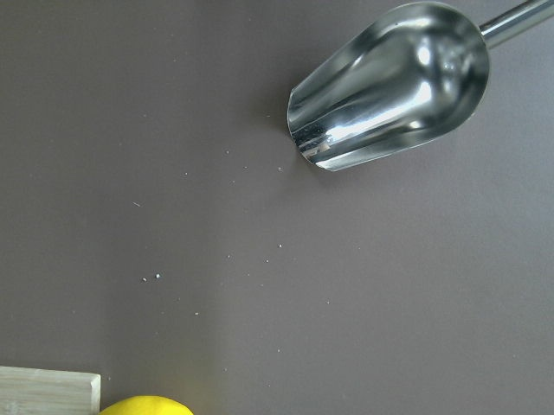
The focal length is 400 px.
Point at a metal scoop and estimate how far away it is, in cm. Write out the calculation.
Pixel: (407, 81)
Endpoints: (380, 17), (463, 121)
Size in the image = √((463 − 380)² + (121 − 17)²) = 133 px
Real size ≈ 9.7 cm
Distance = focal length × real size ÷ size in the image = 400 × 9.7 ÷ 133 = 29.2 cm
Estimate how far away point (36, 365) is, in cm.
33.1
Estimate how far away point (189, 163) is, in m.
0.33
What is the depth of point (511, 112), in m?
0.33
